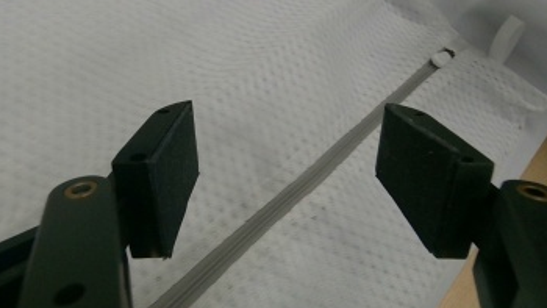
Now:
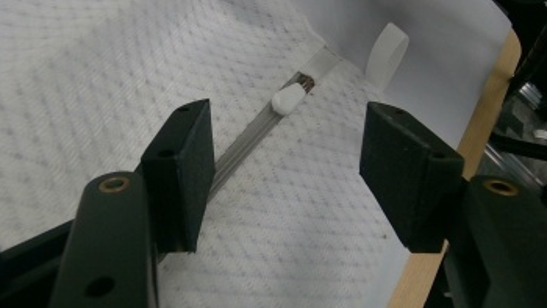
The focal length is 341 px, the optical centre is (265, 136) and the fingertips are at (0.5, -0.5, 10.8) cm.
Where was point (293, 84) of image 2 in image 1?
[443, 52]
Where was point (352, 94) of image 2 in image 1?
[481, 62]
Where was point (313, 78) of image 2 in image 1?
[454, 51]
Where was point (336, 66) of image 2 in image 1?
[468, 48]
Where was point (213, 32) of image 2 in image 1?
[389, 22]
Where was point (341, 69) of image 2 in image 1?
[471, 50]
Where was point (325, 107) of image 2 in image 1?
[464, 68]
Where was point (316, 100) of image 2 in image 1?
[457, 63]
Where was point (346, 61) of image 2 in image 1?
[473, 47]
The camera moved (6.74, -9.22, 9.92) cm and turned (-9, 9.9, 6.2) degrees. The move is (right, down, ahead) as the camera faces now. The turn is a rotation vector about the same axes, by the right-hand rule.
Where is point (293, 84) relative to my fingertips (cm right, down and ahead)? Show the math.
Match in image 1: (443, 52)
Lens distortion: small
Corrected for the turn = (443, 52) rotated by (9, -9.9, -6.2) degrees = (369, -15)
Parallax in y = -15 - 84 = -99 px
Pixels from centre = -15 - 136 = -151 px
Depth = (focal length * move down - pixels from centre * move ahead) / parallax = (341 * (-9.22) - (-151) * 9.92) / (-99) = (-3144.02 - (-1497.92)) / (-99) = -1646.1 / (-99) = 16.6 cm
Right of the camera = (x - centre x) * depth / focal length = (293 - 265) * 16.6 / 341 = 1.4 cm
Down from the camera = (y - centre y) * depth / focal length = (84 - 136) * 16.6 / 341 = -2.5 cm
Offset = (right, down, depth) - fingertips = (1.4, -2.5, 16.6) - (0.5, -0.5, 10.8) = (0.9, -2.0, 5.8) cm
Between the fingers? no
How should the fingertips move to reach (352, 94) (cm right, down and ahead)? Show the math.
Match in image 1: (481, 62)
Lens distortion: small
Corrected for the turn = (481, 62) rotated by (9, -9.9, -6.2) degrees = (403, -7)
Parallax in y = -7 - 94 = -101 px
Pixels from centre = -7 - 136 = -143 px
Depth = (focal length * move down - pixels from centre * move ahead) / parallax = (341 * (-9.22) - (-143) * 9.92) / (-101) = (-3144.02 - (-1418.56)) / (-101) = -1725.46 / (-101) = 17.1 cm
Right of the camera = (x - centre x) * depth / focal length = (352 - 265) * 17.1 / 341 = 4.4 cm
Down from the camera = (y - centre y) * depth / focal length = (94 - 136) * 17.1 / 341 = -2.1 cm
Offset = (right, down, depth) - fingertips = (4.4, -2.1, 17.1) - (0.5, -0.5, 10.8) = (3.9, -1.6, 6.3) cm
Between the fingers? no
